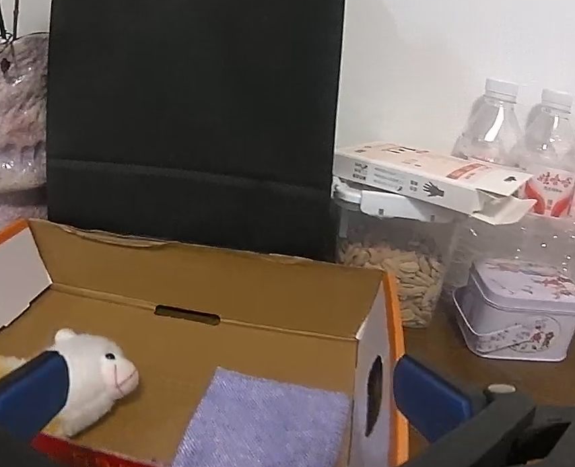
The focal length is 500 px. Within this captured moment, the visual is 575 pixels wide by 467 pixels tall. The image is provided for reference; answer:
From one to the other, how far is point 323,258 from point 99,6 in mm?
278

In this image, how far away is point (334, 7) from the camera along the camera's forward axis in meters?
0.331

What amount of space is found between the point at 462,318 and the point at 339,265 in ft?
0.434

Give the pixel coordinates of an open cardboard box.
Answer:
(205, 285)

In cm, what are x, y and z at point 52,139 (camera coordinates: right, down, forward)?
(-20.6, -8.4, 40.2)

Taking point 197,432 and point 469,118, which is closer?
point 197,432

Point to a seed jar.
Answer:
(394, 265)

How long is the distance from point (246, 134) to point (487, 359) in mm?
277

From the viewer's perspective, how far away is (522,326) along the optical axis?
15.24 inches

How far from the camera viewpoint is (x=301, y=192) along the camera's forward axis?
389mm

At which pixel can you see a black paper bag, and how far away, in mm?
(195,83), 374 mm

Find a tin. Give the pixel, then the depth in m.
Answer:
(525, 319), 0.386 m

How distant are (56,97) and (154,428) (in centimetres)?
28.6

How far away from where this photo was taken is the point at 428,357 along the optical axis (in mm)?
399

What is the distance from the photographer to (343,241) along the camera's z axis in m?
0.423

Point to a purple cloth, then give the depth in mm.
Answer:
(266, 430), 299 mm

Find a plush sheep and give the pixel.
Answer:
(91, 369)

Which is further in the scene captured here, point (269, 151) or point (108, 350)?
point (269, 151)

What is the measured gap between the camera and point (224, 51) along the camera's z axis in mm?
361

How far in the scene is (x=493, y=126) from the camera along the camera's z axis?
442 mm

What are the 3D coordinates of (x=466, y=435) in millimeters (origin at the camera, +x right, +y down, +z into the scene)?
(30, 33, 73)

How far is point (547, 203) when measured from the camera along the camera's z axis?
17.15 inches

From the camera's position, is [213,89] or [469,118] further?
[469,118]
